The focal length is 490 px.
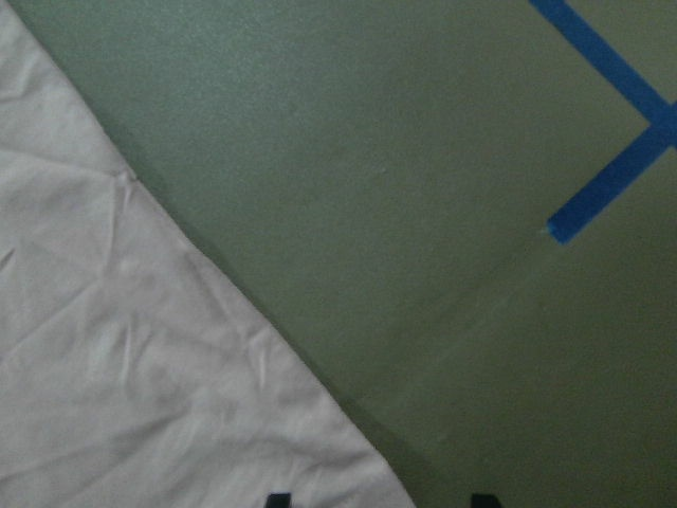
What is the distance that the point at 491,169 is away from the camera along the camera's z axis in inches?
6.75

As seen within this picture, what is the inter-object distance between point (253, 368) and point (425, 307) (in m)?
0.06

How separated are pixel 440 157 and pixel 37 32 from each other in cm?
15.6

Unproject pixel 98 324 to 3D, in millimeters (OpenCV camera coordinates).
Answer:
(-81, 24, 165)

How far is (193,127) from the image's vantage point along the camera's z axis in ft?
0.57

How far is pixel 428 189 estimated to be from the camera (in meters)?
0.17

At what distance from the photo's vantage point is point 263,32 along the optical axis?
180 millimetres

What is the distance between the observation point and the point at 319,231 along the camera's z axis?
16.9cm

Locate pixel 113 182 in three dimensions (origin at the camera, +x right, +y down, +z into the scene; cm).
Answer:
(-7.9, -2.5, 17.2)

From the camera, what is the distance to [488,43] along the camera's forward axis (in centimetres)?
17.8

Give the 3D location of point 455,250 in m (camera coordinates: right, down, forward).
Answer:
(0.040, -0.001, 0.167)

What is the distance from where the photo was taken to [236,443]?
0.16m

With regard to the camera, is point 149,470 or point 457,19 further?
point 457,19

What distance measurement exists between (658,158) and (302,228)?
0.13 metres

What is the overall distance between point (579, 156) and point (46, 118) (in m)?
0.19

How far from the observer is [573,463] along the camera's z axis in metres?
0.16

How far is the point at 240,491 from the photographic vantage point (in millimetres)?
156

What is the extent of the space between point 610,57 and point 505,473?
150 millimetres

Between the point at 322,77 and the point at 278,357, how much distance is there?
0.10m
